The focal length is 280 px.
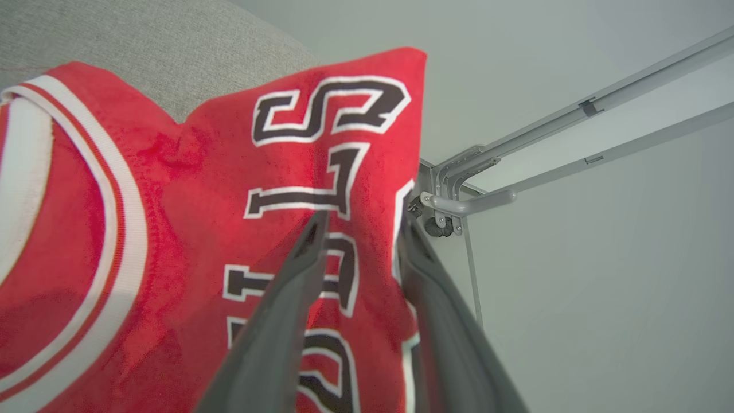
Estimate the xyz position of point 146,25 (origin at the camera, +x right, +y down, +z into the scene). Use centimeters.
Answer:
(-14.2, -11.5, 17.7)

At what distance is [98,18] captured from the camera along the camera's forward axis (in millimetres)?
159

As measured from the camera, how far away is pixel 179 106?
173mm

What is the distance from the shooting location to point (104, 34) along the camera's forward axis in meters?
0.158

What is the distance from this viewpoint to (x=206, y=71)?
195mm

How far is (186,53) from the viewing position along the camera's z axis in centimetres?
19.0

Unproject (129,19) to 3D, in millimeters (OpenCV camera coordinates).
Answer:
(-149, -116, 171)

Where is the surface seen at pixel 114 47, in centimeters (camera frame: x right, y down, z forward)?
(-14.8, -9.1, 15.9)

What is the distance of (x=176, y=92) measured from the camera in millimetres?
175

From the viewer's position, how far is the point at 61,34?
143 mm

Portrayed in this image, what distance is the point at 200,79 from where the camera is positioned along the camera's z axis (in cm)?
19.0

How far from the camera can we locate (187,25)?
0.198 meters
